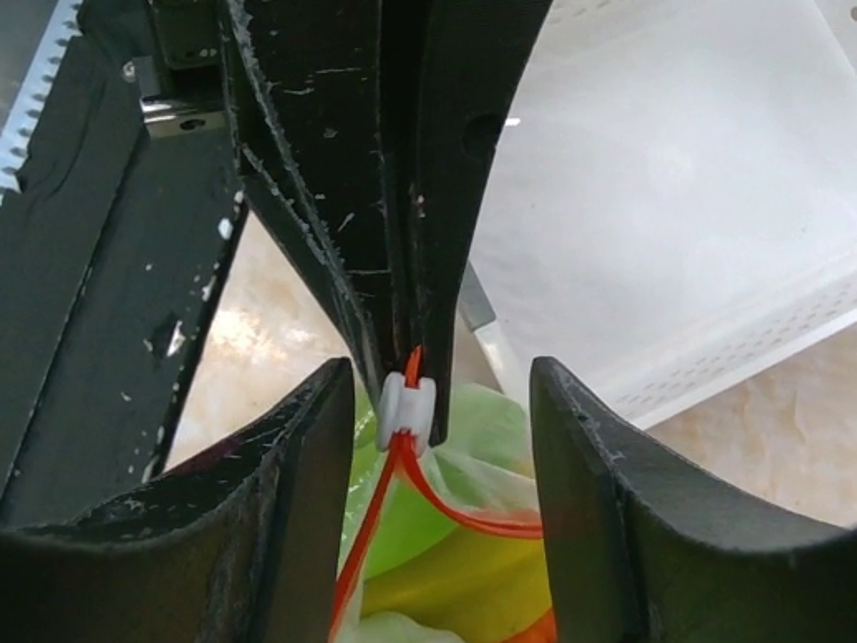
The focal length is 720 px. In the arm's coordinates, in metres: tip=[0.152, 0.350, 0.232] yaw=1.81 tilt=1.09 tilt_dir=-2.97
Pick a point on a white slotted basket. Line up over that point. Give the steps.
White slotted basket: pixel (756, 174)
Where the gripper would land: (441, 377)
Gap right in the picture ≈ 0.199 m
Gap up in the picture ≈ 0.131 m
Picture right, in the arm's axes = (cos(yaw), sin(yaw)) = (cos(1.81), sin(1.81)) = (-0.237, 0.972)
Picture up, in the arm's axes = (-sin(yaw), cos(yaw)) = (-0.972, -0.237)
Move = gap right * picture right + gap up * picture up = 0.199 * (-0.237, 0.972) + 0.131 * (-0.972, -0.237) = (-0.174, 0.162) m
New position = tip + move = (0.152, 0.350) + (-0.174, 0.162) = (-0.022, 0.512) m
Distance to move = sqrt((-0.174)^2 + 0.162^2) = 0.238 m
Already lined up (within 0.02 m)? 0.238 >= 0.02, so no
